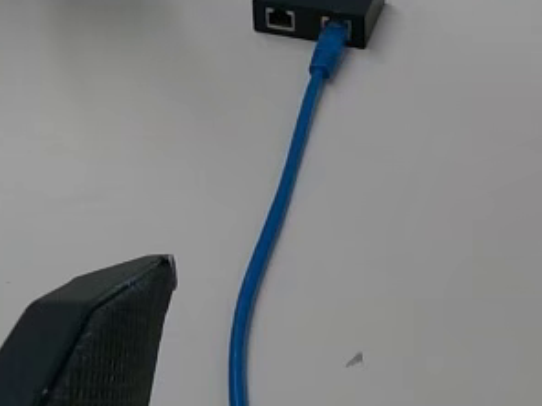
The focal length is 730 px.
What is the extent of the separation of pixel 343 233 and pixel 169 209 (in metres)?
0.07

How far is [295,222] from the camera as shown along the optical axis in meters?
0.26

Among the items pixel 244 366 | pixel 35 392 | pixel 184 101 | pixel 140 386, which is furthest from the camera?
pixel 184 101

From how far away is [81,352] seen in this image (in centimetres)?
7.3

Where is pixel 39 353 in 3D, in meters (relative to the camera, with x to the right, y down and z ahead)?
(-0.022, 0.015, 0.072)

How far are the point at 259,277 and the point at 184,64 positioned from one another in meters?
0.13

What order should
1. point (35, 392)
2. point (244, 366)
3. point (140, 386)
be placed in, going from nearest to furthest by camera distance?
point (35, 392)
point (140, 386)
point (244, 366)

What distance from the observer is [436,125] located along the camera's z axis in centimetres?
29.8

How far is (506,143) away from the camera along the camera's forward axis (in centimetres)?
28.9

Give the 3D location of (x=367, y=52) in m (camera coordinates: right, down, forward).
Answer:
(0.045, -0.070, 0.334)

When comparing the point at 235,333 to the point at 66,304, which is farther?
the point at 235,333

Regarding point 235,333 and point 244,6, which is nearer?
point 235,333

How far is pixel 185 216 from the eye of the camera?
268mm

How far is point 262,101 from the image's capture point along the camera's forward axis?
0.31 metres

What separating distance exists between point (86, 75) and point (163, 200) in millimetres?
86

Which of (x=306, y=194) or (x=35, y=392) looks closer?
(x=35, y=392)

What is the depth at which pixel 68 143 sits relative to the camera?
0.30 m

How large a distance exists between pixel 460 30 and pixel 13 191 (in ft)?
0.70

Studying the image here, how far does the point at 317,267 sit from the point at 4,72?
6.91 inches

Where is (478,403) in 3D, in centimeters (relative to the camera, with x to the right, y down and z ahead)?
(6.3, 6.1, 21.3)

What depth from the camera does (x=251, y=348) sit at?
0.23 m

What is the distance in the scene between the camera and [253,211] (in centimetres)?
26.8

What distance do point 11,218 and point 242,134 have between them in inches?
3.63
